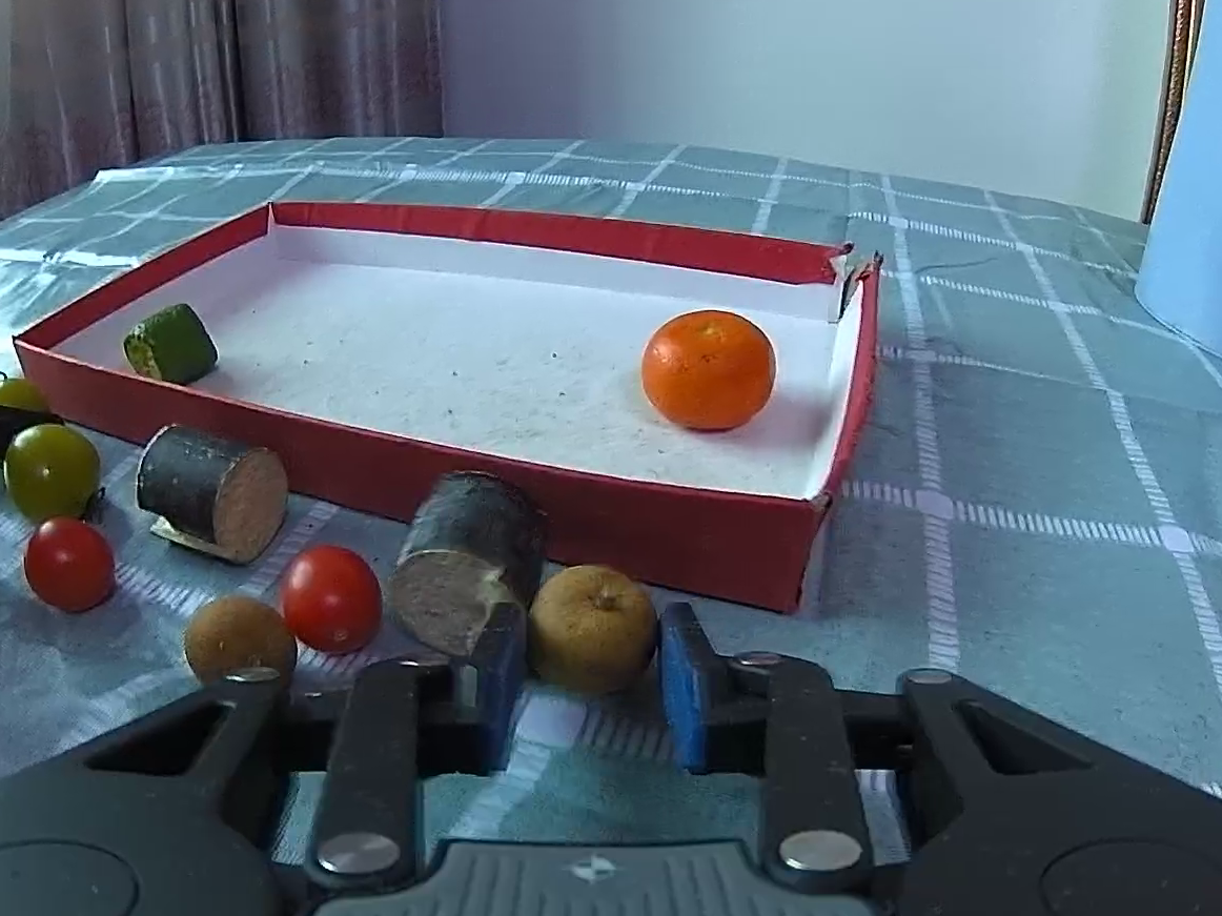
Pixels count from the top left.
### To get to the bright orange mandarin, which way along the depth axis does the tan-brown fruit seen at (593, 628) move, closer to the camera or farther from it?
farther

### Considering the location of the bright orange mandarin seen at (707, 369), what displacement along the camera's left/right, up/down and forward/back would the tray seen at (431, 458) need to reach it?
right by 7.8 centimeters, up by 2.7 centimeters and forward by 4.8 centimeters

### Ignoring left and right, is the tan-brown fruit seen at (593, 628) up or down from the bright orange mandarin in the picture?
down

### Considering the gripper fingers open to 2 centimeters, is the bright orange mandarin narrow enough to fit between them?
no

